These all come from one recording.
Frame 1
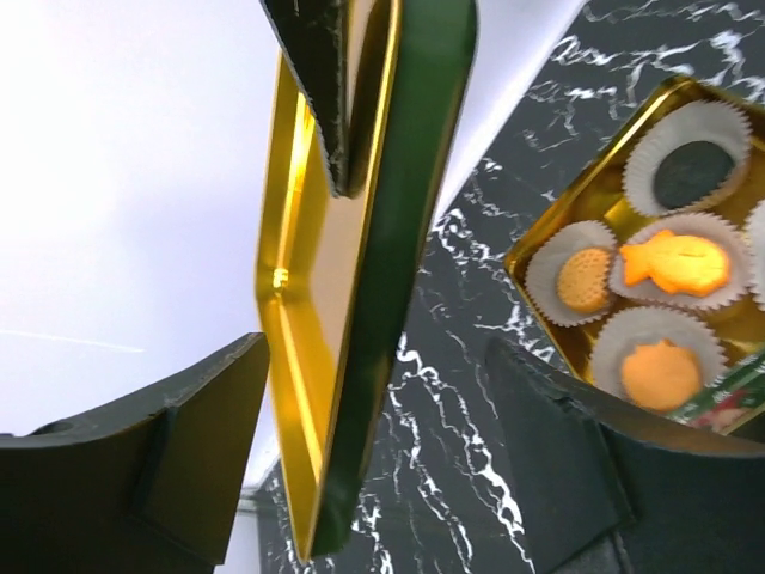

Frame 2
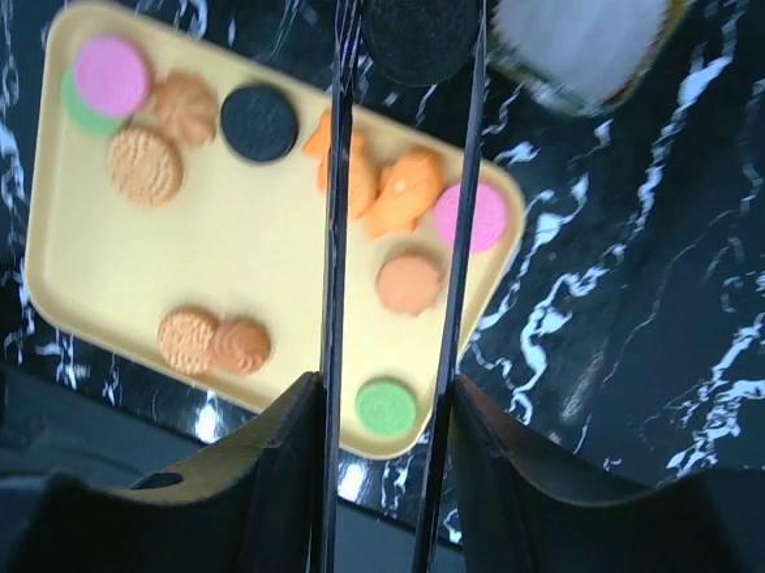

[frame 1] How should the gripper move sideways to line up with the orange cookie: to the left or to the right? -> right
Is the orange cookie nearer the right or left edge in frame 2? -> left
